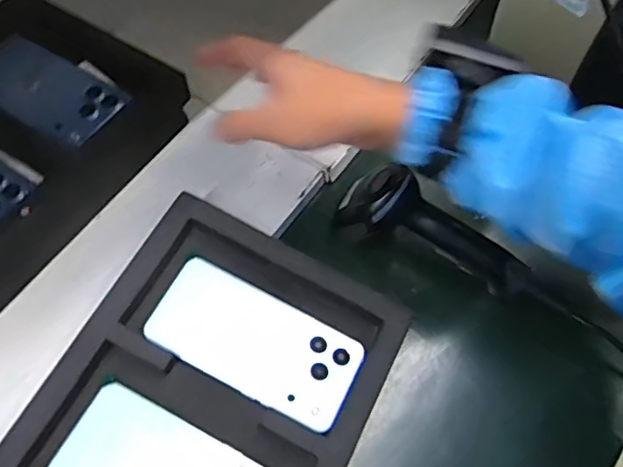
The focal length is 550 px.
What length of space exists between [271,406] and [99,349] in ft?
0.437

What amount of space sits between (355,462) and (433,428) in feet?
0.223

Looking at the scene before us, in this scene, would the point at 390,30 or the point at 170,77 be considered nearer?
the point at 170,77

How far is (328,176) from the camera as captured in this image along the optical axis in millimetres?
528

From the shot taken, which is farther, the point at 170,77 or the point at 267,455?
the point at 170,77

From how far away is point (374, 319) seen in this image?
438mm

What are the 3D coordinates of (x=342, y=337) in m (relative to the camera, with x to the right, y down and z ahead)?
(0.025, 0.083, 0.437)

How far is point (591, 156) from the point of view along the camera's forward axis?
33.7cm

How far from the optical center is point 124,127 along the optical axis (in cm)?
50.2

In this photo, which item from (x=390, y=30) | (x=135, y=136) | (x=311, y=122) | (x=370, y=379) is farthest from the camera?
(x=390, y=30)

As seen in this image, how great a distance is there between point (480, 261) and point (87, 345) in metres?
0.315

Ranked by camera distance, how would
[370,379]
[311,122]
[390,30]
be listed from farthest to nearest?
[390,30]
[370,379]
[311,122]

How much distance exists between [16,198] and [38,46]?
17.5 cm

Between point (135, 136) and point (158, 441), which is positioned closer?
point (158, 441)

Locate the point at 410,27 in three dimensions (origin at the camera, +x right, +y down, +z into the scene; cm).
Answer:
(11.6, -24.0, 63.2)

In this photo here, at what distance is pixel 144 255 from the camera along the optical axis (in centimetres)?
43.5

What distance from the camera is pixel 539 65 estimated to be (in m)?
0.487

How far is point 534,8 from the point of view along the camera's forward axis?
1.508 ft

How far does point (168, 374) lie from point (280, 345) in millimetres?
87

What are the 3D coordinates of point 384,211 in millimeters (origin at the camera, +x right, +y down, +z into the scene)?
(61, -18, 451)

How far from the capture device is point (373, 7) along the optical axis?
667mm

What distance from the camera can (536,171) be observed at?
0.344 metres

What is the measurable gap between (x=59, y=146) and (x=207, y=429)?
0.895 feet
